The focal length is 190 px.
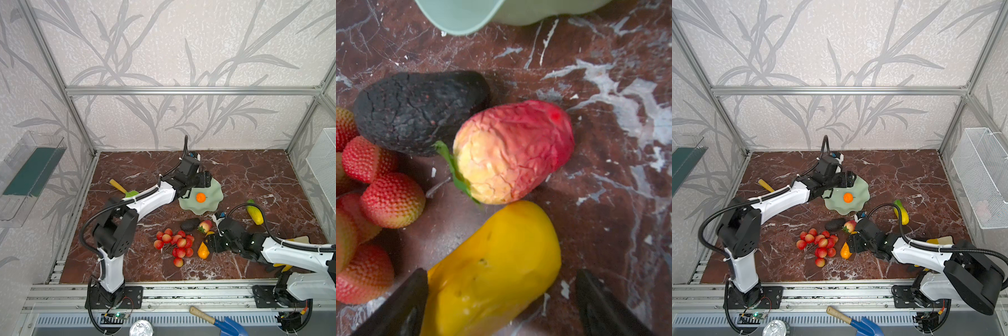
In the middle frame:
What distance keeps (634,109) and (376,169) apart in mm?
173

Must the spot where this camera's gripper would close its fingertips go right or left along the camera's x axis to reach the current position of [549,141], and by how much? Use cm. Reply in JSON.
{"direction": "right", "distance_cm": 2.6}

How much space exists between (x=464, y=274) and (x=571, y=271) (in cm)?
6.3

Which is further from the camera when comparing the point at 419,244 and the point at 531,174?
the point at 419,244

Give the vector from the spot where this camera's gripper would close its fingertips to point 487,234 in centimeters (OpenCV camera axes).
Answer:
(-0.5, -1.9, 0.4)

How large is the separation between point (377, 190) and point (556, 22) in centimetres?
16.1

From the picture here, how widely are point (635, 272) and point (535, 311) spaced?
0.060m

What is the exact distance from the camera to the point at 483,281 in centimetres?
8.5

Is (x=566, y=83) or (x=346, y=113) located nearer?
(x=566, y=83)

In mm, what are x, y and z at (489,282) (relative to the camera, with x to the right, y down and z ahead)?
(-7, 49, 86)

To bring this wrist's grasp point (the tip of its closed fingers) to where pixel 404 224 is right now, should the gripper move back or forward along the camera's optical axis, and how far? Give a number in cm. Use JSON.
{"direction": "forward", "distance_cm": 3.5}

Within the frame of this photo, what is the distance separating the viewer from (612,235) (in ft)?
0.354

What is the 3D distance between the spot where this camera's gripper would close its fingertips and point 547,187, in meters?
0.057

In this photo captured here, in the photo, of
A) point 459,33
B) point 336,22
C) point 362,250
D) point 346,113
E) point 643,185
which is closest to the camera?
point 459,33

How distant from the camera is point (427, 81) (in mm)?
108

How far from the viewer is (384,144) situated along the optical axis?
0.384ft

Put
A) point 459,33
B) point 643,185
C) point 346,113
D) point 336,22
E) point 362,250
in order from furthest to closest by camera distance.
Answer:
point 336,22 → point 346,113 → point 362,250 → point 643,185 → point 459,33

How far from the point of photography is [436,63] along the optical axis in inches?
6.44

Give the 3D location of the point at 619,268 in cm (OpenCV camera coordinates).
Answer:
(6.3, 5.1, 10.5)

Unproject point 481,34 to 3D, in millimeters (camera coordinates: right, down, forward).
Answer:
(-18, -100, 152)

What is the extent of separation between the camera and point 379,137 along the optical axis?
113 mm

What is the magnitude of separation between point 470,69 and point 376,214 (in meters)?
0.120

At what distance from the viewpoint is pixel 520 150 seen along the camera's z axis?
88 millimetres

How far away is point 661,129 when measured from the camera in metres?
0.107

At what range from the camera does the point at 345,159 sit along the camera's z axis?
13.1cm

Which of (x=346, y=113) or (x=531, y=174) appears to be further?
(x=346, y=113)

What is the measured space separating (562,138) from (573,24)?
3.28 inches
